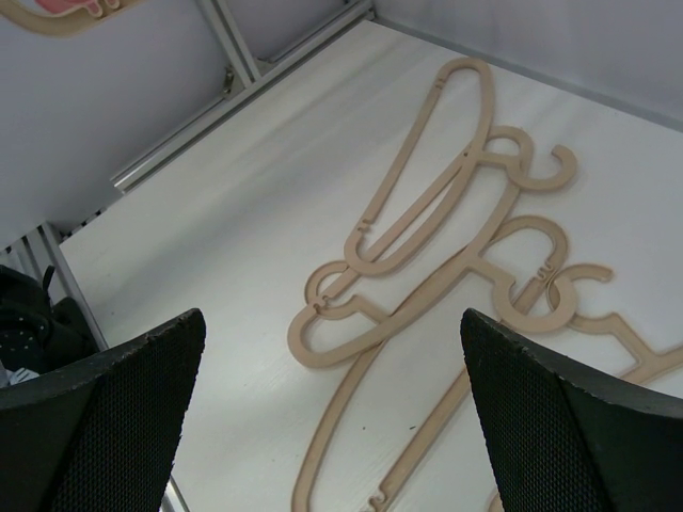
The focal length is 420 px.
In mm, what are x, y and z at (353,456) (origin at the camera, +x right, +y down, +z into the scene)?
(12, 190, 402)

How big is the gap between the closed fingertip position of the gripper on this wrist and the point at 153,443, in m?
0.067

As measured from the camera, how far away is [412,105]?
0.655 meters

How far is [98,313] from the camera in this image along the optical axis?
22.99 inches

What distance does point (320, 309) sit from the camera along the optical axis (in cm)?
49.5

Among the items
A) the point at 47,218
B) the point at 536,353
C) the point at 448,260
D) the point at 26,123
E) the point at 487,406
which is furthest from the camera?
the point at 47,218

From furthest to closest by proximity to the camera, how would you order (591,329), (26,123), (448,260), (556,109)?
1. (26,123)
2. (556,109)
3. (448,260)
4. (591,329)

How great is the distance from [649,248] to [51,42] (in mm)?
809

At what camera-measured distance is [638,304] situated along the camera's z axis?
41.1cm

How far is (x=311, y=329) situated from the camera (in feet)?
1.596

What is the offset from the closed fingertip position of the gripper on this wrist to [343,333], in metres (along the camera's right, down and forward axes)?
(0.006, 0.064, 0.326)

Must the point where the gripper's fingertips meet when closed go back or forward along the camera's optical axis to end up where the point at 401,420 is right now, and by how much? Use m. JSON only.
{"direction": "forward", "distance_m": 0.259}

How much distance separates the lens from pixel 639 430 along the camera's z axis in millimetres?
62

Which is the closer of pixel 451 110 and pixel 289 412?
pixel 289 412

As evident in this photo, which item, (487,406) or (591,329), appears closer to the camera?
(487,406)

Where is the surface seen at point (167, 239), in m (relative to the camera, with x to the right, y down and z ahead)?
(-0.263, -0.030, 0.628)

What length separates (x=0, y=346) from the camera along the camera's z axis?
442 mm

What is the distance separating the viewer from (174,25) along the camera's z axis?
0.667 meters

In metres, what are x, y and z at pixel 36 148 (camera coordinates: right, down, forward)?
(-0.480, -0.175, 0.651)

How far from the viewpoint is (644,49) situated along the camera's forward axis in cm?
50.9

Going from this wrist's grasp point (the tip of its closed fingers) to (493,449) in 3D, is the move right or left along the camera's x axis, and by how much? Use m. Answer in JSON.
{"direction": "right", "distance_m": 0.047}

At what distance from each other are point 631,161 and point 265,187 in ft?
1.597

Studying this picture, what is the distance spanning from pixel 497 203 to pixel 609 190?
5.01 inches

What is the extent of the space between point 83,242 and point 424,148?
55.7 centimetres

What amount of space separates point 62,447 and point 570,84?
28.12 inches

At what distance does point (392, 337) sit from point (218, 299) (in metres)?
0.235

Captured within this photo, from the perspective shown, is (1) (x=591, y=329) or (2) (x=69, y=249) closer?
(1) (x=591, y=329)
